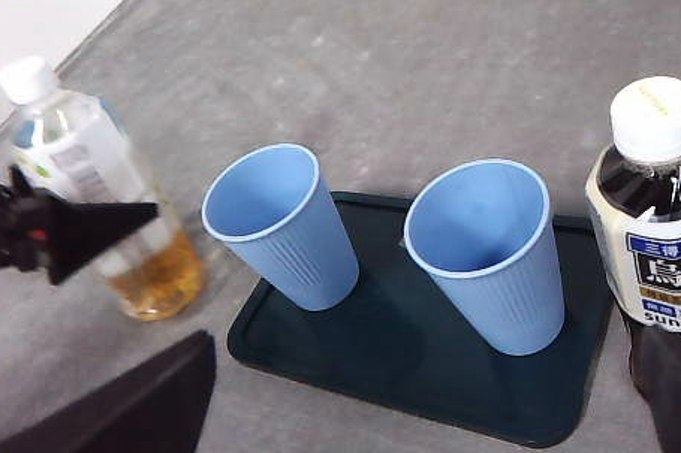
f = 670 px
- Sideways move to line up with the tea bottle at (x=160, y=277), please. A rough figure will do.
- Left: 20 centimetres.
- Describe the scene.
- Two blue ribbed cups stand on a dark tray on a grey surface. A clear bottle with some amber liquid is on the left, and a bottle of dark liquid with a cream and blue label is on the right. Black gripper parts reach in from the left edge.
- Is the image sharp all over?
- No, the left side is blurry.
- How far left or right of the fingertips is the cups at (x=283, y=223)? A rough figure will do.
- Left: 9 centimetres.
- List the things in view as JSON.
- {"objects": ["blue cup", "blue cup", "dark tray", "bottle with amber liquid", "bottle with dark liquid", "black gripper parts", "grey surface"]}
